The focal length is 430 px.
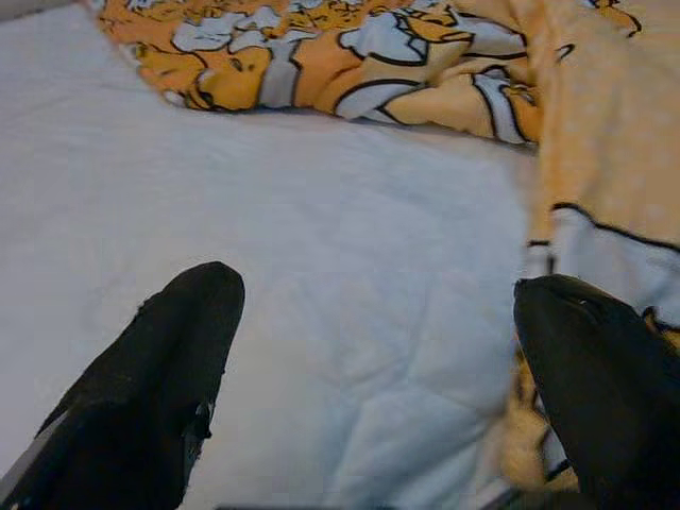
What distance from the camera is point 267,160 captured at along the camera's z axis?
452mm

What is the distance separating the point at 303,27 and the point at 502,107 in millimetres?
424

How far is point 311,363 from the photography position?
29.4 centimetres

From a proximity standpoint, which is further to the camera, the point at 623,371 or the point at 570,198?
the point at 570,198

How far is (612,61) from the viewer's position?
15.95 inches

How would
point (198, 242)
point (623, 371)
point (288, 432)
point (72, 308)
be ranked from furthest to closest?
point (198, 242)
point (72, 308)
point (288, 432)
point (623, 371)

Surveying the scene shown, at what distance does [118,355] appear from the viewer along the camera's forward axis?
6.6 cm

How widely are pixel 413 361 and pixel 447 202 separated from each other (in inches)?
6.02

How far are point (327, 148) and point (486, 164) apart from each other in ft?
0.530

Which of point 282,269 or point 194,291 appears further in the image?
point 282,269

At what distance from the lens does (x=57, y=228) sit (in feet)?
1.298

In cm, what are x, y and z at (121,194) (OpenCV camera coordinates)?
(-22.1, -6.0, 42.8)

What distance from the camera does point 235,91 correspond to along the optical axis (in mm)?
514

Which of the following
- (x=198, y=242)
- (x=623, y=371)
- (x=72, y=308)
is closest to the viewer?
(x=623, y=371)

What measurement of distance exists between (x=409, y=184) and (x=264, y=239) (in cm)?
14.5

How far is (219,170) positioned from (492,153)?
0.899 ft

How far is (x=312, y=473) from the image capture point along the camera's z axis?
10.59 inches

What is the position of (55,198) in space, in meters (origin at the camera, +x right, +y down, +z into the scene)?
(-0.289, -0.058, 0.431)

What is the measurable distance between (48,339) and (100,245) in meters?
0.096

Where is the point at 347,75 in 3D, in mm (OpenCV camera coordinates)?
(3, -193, 465)

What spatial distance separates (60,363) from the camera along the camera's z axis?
11.55 inches

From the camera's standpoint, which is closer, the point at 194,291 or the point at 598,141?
the point at 194,291

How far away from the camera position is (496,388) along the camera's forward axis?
11.92 inches
